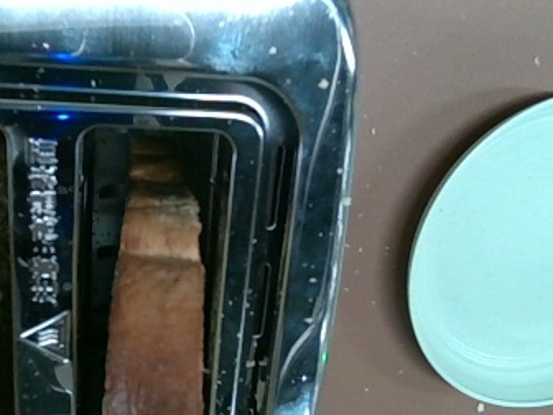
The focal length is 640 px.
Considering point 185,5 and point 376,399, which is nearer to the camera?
point 185,5

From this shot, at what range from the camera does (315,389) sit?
17.9 cm

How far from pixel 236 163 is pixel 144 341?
50mm

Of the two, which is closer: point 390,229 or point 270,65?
point 270,65

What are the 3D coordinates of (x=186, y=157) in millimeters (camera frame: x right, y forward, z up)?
(-23, 163, 13)

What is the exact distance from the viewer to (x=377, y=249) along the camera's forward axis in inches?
15.12

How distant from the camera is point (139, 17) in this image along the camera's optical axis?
0.446ft

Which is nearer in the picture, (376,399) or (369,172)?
(369,172)

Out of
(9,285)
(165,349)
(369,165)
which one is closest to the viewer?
(165,349)

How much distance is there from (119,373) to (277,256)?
5.6cm

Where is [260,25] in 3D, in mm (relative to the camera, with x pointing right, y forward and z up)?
(-4, 144, 40)

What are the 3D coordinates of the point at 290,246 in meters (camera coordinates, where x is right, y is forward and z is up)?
(0.003, 0.162, -0.010)

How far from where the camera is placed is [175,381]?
0.395 feet

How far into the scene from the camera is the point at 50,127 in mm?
137

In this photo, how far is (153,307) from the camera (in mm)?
128

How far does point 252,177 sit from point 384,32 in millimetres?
218

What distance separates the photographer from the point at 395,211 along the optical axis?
38.0 centimetres

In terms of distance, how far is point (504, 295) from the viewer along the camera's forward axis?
411 mm

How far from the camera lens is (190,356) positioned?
12.4 cm

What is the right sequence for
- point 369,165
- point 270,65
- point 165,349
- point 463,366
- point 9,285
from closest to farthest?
point 165,349 < point 270,65 < point 9,285 < point 369,165 < point 463,366

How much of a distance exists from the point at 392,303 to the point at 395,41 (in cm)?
15.4

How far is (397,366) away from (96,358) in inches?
11.25

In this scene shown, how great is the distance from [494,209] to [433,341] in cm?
8.7
